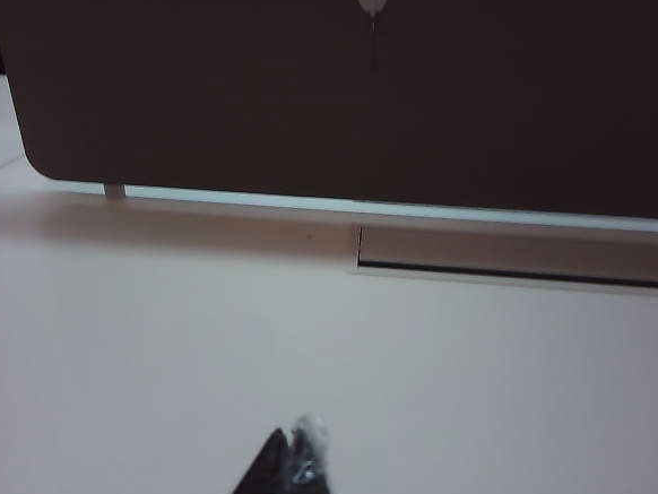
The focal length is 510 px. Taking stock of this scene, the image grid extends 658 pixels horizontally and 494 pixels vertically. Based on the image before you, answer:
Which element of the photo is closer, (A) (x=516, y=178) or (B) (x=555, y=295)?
(B) (x=555, y=295)

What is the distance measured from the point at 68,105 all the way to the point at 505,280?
52.6 centimetres

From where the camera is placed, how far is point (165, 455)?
0.321 meters

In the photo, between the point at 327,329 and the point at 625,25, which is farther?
the point at 625,25

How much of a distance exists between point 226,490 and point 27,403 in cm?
15.8

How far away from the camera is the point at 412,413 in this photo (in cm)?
35.7

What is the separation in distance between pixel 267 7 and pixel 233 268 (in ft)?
0.894

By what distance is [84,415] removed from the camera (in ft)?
1.138

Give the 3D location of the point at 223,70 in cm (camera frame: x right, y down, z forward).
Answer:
(-11.6, -19.4, 56.7)

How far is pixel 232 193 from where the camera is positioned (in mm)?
689

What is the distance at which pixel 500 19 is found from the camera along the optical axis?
520 mm

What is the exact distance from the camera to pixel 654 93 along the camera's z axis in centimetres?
53.9

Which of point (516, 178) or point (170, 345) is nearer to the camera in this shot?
point (170, 345)

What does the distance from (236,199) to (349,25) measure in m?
0.262

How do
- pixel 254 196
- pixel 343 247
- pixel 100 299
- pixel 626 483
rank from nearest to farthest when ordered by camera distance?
pixel 626 483, pixel 100 299, pixel 343 247, pixel 254 196

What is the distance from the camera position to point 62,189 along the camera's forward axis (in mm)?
681

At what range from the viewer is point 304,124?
0.588 m

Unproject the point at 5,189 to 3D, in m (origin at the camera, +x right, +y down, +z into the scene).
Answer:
(-0.419, -0.075, 0.677)

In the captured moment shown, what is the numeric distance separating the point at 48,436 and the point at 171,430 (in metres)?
0.075

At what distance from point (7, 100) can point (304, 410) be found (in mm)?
1072

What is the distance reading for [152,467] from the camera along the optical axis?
1.025 feet

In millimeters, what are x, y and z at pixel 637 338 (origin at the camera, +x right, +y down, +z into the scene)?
(265, 79, 440)

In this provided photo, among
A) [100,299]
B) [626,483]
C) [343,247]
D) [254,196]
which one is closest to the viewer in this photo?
[626,483]
